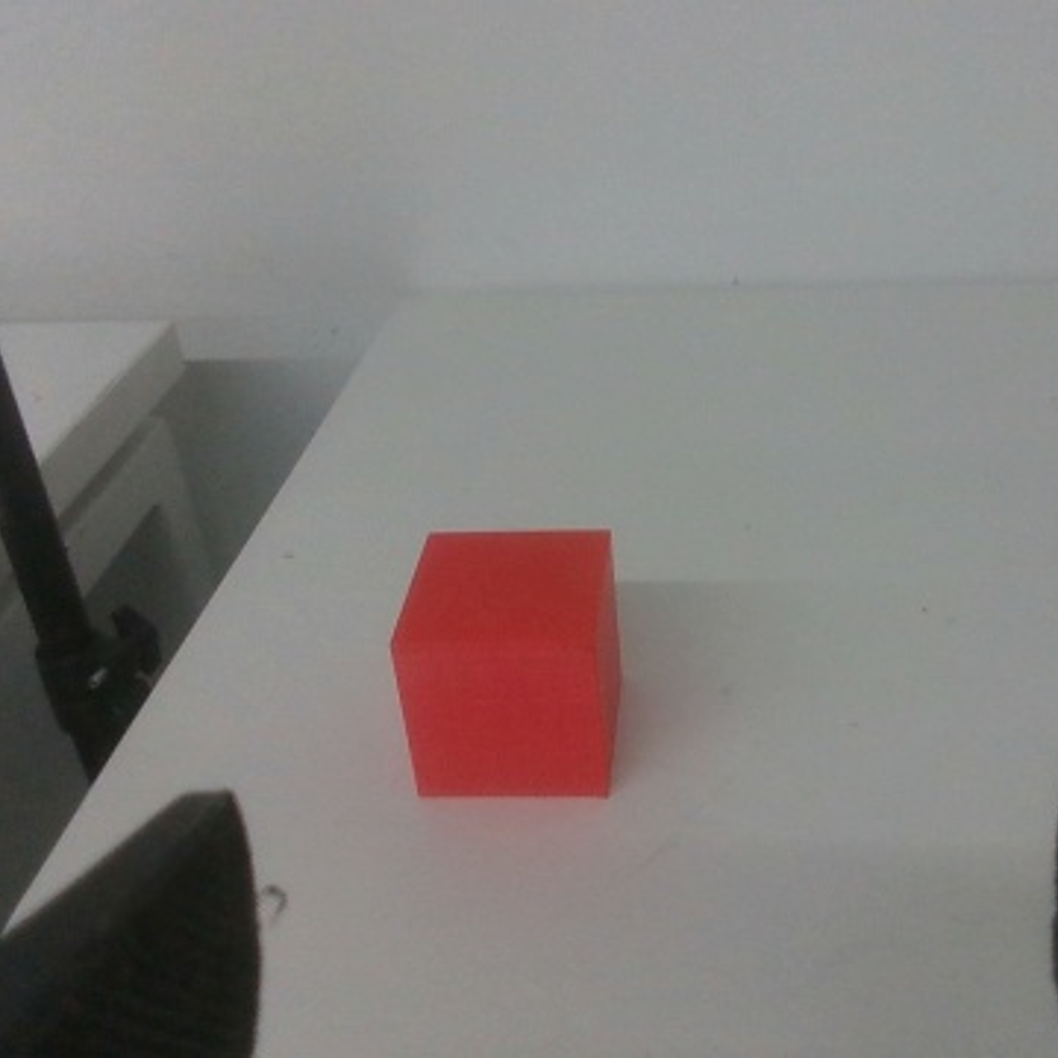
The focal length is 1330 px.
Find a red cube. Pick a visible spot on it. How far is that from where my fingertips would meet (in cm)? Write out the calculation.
Where the fingertips would meet: pixel (679, 855), depth ~ 11.9 cm
Red cube: pixel (509, 665), depth ~ 31.8 cm
Ahead = object depth - fingertip depth = 31.8 - 11.9 = 19.9 cm
Right of the fingertips ~ -3.4 cm
Down from the fingertips ~ 0.3 cm
Distance = sqrt(ahead**2 + right**2 + down**2) = sqrt(19.9**2 + (-3.4)**2 + 0.3**2) = 20.2 cm
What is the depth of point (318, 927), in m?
0.309
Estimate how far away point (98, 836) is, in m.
0.342
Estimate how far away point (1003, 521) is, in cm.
43.3
